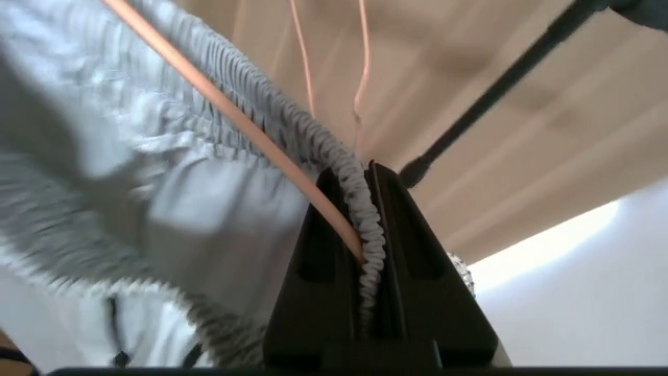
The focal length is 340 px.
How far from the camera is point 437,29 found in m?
0.572

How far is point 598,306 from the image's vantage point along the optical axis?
0.923m

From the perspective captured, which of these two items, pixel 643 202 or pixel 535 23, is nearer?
pixel 535 23

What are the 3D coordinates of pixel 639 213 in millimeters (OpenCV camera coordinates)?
(798, 63, 863)

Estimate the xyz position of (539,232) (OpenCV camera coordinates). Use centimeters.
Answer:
(68.3, 14.2, 110.5)

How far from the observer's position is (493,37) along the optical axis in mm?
589

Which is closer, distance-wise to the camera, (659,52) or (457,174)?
(659,52)

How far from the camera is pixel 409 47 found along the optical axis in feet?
1.982

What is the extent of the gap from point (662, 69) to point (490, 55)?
1.009 ft

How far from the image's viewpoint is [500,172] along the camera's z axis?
0.920 m

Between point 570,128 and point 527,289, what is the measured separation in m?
0.587

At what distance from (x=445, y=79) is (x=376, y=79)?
13.7cm

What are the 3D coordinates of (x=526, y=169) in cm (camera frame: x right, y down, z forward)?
(51.7, -5.3, 89.3)

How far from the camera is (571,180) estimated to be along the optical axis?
2.908 feet

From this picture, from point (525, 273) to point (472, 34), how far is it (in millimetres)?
860

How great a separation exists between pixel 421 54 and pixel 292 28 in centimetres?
23.7

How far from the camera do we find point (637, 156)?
2.573ft

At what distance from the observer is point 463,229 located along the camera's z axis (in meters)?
1.160

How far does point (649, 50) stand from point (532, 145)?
0.283m

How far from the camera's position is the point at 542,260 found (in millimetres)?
1068

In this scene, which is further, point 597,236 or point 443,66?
point 597,236
